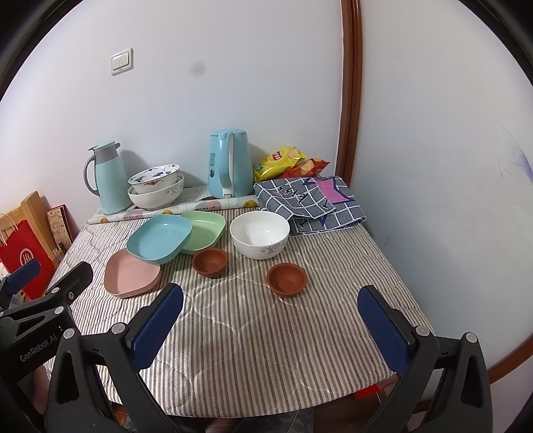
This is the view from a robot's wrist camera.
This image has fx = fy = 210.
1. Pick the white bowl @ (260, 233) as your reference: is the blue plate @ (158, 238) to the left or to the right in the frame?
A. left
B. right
A
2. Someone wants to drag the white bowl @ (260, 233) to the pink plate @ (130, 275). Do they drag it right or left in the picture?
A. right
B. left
B
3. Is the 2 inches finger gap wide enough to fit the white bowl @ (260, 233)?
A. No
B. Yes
A
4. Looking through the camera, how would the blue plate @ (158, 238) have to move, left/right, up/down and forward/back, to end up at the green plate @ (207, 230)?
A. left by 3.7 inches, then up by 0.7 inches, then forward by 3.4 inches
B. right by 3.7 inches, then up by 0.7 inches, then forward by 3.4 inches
B
